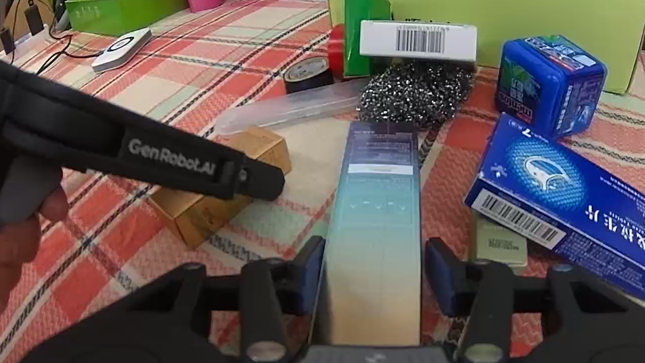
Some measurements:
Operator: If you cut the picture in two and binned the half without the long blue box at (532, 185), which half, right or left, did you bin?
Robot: left
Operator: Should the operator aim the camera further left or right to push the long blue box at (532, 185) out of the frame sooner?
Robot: left
